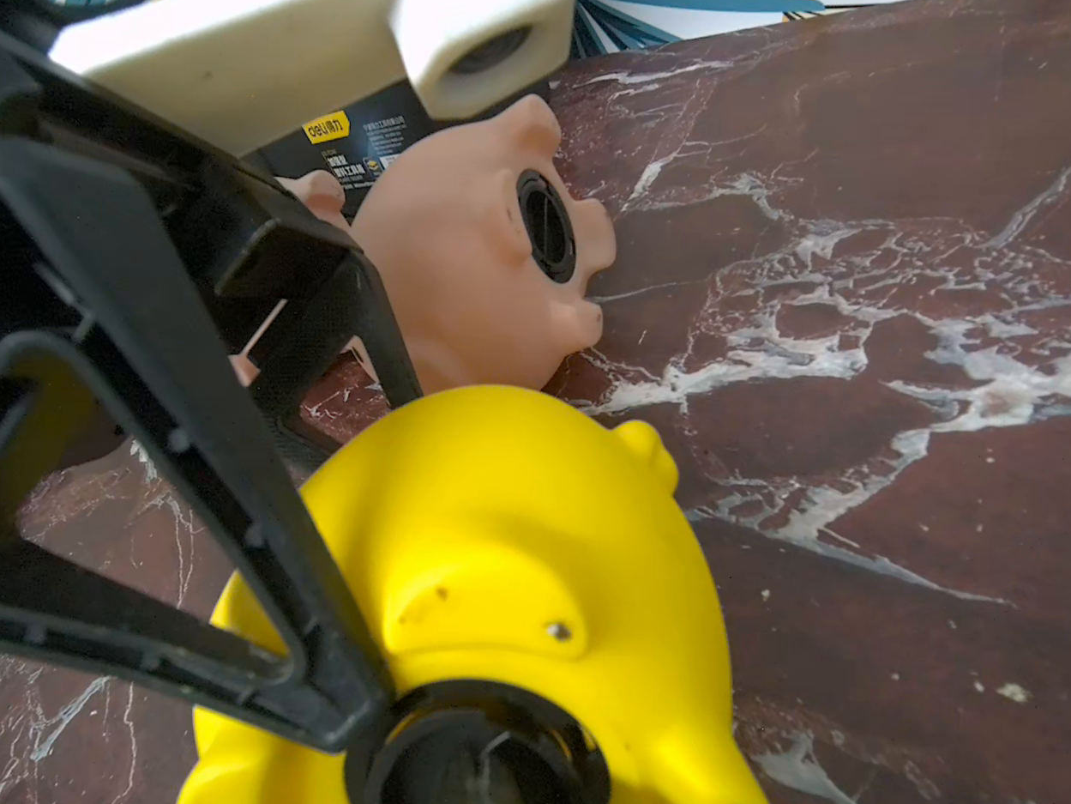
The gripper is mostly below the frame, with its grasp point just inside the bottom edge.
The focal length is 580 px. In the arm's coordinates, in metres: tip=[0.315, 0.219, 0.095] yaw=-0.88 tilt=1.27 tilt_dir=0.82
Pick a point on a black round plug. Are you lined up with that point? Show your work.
Black round plug: pixel (402, 766)
Spot straight below the gripper: (475, 784)
Offset right in the image ≈ -0.009 m
Offset up in the image ≈ 0.001 m
Image right, in the arm's axes = (cos(yaw), sin(yaw)) = (cos(-0.88), sin(-0.88)) = (0.637, -0.771)
Image up, in the arm's axes = (-sin(yaw), cos(yaw)) = (0.771, 0.637)
Move = offset right × image right + offset up × image up = -0.009 × (0.637, -0.771) + 0.001 × (0.771, 0.637) = (-0.005, 0.008) m
New position = tip + move = (0.315, 0.219) + (-0.005, 0.008) = (0.310, 0.227) m
Distance to move = √((-0.005)² + 0.008²) = 0.009 m
Lined up (within 0.02 m)? 0.009 < 0.02, so yes
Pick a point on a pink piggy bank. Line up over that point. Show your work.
Pink piggy bank: pixel (463, 268)
Spot straight below the gripper: (475, 784)
Offset right in the image ≈ -0.004 m
Offset up in the image ≈ 0.157 m
Image right, in the arm's axes = (cos(yaw), sin(yaw)) = (cos(-0.88), sin(-0.88)) = (0.637, -0.771)
Image up, in the arm's axes = (-sin(yaw), cos(yaw)) = (0.771, 0.637)
Move = offset right × image right + offset up × image up = -0.004 × (0.637, -0.771) + 0.157 × (0.771, 0.637) = (0.118, 0.103) m
New position = tip + move = (0.315, 0.219) + (0.118, 0.103) = (0.433, 0.322) m
Distance to move = √(0.118² + 0.103²) = 0.157 m
Lined up before moving (within 0.02 m)? 0.157 ≥ 0.02, so no
